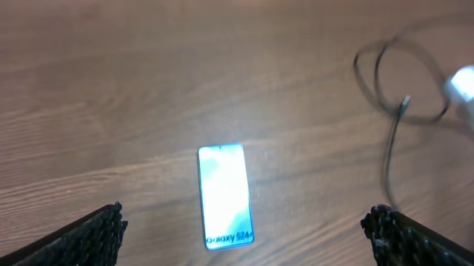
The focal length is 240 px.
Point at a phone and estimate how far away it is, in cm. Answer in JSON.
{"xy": [227, 224], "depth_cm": 37.6}
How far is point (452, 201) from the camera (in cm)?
44.9
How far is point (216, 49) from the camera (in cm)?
46.9
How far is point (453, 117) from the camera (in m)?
0.506
